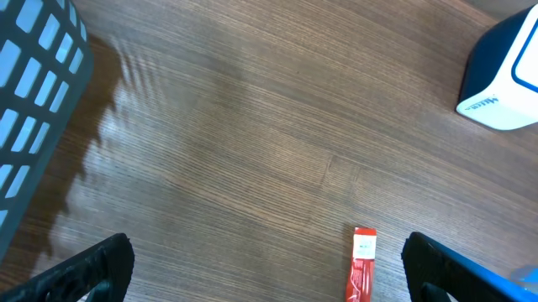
Distance from the claw tips to the red stick packet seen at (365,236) is estimated at 0.25 meters.
